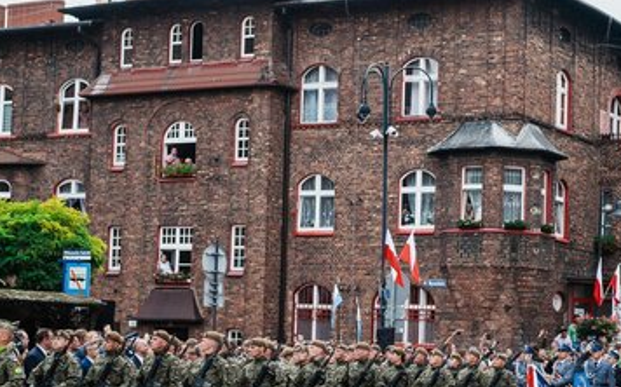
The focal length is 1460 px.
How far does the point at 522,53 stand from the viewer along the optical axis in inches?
1589

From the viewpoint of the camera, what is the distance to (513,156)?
39940 millimetres

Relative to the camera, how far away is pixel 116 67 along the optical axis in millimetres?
46067

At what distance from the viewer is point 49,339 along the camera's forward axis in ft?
65.3

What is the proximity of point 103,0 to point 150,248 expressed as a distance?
33.3 feet

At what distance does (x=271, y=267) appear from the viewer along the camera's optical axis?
42585mm

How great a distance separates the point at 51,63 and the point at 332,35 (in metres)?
10.5

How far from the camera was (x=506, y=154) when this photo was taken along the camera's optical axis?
39757 mm

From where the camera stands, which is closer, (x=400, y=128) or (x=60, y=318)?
(x=60, y=318)

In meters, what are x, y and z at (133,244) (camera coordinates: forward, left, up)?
(44.79, 5.40, -1.57)

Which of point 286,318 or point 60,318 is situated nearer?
point 60,318

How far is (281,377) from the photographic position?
1833 centimetres

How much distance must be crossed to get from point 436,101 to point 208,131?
7037mm

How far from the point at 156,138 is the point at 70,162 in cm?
393

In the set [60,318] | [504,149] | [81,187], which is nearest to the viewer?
[60,318]

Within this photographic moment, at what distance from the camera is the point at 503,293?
3913 centimetres

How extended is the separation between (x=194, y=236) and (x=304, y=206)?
3.45 meters

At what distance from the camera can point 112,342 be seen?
58.6ft

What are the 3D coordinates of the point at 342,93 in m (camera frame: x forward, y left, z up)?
(42.77, -0.94, 2.92)

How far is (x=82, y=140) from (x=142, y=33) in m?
4.14

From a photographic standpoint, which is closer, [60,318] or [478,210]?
[60,318]

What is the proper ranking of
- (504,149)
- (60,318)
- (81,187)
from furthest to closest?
1. (81,187)
2. (504,149)
3. (60,318)

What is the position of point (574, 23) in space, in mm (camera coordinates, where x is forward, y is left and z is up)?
(43354, -7826, 5036)
